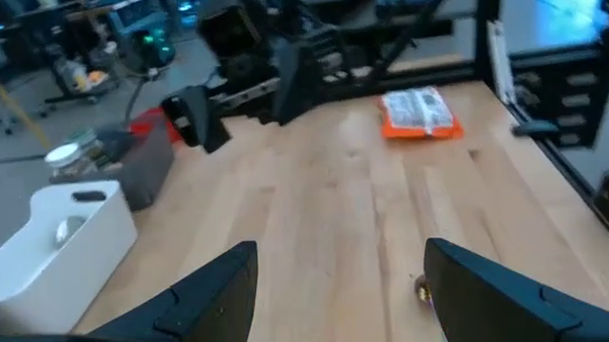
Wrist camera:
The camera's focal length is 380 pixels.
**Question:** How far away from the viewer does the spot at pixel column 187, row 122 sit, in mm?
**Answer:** About 367 mm

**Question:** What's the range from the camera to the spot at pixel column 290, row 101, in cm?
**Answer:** About 30.2 cm

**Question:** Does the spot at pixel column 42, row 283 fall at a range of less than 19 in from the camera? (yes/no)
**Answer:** Yes

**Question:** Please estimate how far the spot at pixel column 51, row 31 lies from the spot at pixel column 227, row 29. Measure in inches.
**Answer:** About 186.7 in

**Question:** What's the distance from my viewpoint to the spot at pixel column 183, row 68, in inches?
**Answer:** About 176.4 in

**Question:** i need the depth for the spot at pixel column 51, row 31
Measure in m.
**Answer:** About 4.036 m

